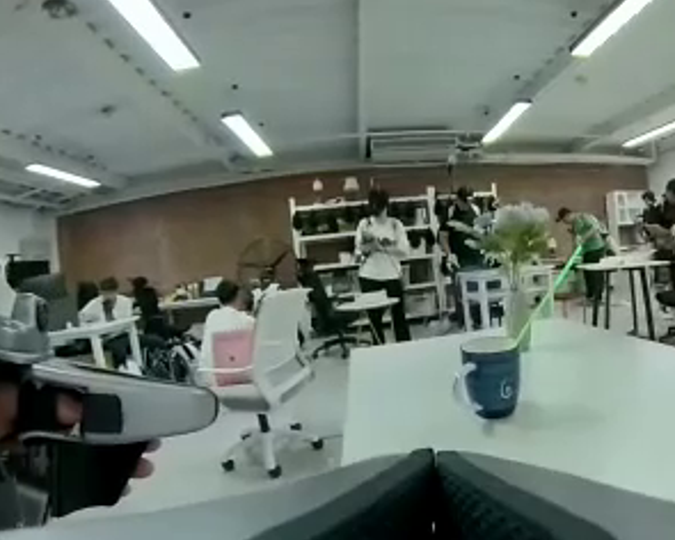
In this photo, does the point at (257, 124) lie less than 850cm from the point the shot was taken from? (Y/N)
Y
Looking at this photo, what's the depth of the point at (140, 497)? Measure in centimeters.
174.1cm
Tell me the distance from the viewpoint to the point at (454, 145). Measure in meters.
5.035m
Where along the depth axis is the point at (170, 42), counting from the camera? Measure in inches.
86.5in
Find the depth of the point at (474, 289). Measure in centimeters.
353.7cm
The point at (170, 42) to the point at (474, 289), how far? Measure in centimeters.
352.6cm
